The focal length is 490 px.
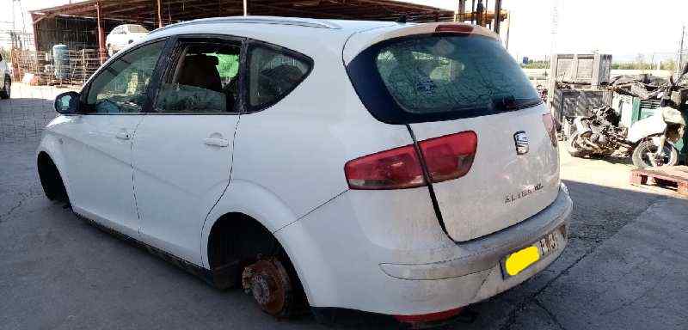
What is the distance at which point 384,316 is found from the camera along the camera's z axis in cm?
206

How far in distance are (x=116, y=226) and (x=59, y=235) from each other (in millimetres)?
853

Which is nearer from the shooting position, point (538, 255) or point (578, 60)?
point (538, 255)

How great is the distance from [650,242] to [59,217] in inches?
202

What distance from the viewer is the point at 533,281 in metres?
3.18

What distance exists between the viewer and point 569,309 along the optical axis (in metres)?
2.84

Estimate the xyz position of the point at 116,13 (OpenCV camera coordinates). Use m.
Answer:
(-10.97, -7.32, 23.48)

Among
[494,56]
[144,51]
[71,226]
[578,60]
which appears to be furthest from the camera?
[578,60]

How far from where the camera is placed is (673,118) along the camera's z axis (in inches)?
268

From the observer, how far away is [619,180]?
640cm

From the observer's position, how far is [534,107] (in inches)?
99.4

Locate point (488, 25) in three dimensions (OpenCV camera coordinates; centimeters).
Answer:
(659, -639, 2227)

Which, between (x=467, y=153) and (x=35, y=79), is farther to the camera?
(x=35, y=79)

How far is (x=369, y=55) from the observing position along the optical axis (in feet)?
7.00

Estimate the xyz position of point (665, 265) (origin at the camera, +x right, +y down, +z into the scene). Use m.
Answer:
(2.33, 0.73, 3.53)

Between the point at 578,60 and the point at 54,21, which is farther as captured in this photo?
the point at 54,21

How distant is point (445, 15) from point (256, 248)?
22.2m

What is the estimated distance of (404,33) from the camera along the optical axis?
224 centimetres

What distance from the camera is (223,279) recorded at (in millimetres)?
2879

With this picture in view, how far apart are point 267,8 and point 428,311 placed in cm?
1931

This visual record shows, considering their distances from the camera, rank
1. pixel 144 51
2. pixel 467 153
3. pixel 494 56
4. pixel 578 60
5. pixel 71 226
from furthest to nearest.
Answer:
pixel 578 60 > pixel 71 226 > pixel 144 51 > pixel 494 56 > pixel 467 153

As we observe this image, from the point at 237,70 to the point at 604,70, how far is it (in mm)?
16072

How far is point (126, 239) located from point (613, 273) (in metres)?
3.41
